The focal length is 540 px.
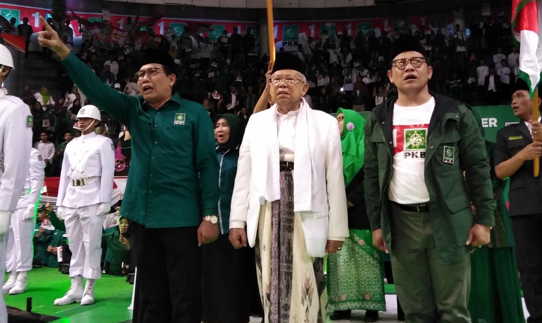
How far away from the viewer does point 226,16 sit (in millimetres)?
18473

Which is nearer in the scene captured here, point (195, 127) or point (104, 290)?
point (195, 127)

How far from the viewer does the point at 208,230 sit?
3064 millimetres

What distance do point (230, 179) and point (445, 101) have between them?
6.57 feet

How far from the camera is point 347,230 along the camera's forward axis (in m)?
2.99

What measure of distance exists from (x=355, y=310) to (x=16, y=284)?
423cm

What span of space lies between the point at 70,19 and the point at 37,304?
512 inches

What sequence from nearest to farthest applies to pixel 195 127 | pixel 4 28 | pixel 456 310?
pixel 456 310 → pixel 195 127 → pixel 4 28

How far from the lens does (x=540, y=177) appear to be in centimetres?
405

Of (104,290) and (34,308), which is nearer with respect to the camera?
(34,308)

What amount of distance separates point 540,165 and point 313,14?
49.4 ft

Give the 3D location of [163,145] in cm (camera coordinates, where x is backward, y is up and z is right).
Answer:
(-316, 9, -63)

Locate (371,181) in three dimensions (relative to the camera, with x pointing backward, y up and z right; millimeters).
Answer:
(-3031, -113, 559)

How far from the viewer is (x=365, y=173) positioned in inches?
121

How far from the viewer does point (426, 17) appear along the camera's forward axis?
18143mm

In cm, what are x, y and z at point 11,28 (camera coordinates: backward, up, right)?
(-1548, 385, -753)

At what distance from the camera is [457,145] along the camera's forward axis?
286 centimetres

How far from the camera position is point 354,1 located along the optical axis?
1794cm

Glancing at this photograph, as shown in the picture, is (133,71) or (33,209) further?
(133,71)

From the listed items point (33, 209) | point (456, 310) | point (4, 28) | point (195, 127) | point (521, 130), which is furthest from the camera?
point (4, 28)

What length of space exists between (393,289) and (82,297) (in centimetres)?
369

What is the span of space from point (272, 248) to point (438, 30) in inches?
621

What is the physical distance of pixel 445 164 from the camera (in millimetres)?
2791
